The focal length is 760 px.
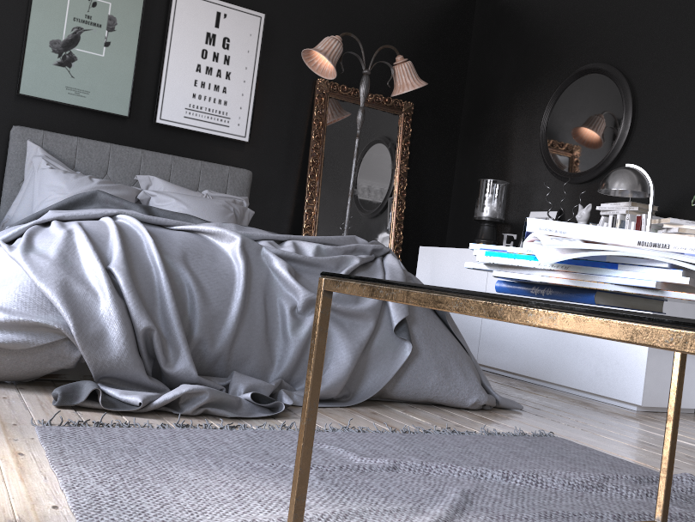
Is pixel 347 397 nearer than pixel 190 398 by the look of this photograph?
No

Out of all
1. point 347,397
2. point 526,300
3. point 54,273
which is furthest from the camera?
point 347,397

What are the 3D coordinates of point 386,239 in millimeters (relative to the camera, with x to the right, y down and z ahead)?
(345, -186, 6731)

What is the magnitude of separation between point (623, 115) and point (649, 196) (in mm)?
972

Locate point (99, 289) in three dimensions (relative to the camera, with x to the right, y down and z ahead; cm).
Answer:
(-94, 11, 288)

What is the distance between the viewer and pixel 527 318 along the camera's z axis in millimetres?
972

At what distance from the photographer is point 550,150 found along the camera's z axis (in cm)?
609

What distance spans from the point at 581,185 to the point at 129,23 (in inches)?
142

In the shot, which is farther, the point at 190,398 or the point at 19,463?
the point at 190,398

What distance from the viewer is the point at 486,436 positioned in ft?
9.83

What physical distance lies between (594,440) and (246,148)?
388 centimetres

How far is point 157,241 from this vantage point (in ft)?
10.6

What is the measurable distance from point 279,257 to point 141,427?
1.21m

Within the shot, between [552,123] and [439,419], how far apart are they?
3.56 metres

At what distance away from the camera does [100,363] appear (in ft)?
9.04

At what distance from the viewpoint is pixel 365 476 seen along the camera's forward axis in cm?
216

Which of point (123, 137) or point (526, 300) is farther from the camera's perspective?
point (123, 137)

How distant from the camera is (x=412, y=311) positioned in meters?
3.68

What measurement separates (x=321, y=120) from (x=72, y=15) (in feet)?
6.86

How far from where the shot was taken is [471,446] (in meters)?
2.76

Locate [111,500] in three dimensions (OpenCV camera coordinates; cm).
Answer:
(-52, 53, 167)

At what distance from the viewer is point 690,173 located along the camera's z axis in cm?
498

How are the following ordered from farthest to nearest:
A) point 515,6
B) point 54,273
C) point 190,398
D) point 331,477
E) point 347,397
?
1. point 515,6
2. point 347,397
3. point 54,273
4. point 190,398
5. point 331,477
